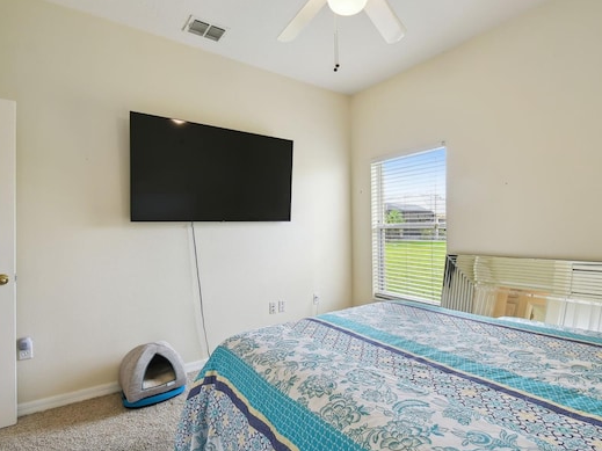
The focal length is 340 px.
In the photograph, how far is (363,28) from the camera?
2.53 meters

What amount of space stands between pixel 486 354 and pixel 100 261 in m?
2.50

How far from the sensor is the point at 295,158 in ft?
11.1

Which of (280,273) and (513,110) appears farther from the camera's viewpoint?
(280,273)

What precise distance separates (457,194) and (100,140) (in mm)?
2800

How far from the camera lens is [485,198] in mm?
2575

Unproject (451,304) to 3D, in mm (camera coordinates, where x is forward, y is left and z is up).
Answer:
(2649, -1220, -636)

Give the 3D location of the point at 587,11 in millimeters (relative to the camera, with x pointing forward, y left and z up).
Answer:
(2045, -1807, 1351)

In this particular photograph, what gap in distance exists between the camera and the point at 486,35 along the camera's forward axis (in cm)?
255

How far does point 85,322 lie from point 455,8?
339cm

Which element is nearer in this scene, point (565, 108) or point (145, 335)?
point (565, 108)

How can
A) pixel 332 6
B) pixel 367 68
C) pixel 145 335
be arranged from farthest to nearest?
pixel 367 68, pixel 145 335, pixel 332 6

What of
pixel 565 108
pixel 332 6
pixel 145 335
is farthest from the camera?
pixel 145 335

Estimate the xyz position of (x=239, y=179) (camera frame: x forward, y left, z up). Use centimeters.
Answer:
(296, 53, 40)

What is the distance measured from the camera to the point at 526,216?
7.65 feet

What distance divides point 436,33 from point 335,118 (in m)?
1.36

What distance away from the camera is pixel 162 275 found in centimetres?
270

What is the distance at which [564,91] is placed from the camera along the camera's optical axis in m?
2.14

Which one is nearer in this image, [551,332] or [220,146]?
[551,332]

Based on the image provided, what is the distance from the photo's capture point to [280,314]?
3260 millimetres

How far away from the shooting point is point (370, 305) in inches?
82.3

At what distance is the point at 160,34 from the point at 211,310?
7.42ft

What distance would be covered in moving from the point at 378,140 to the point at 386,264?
1296 mm
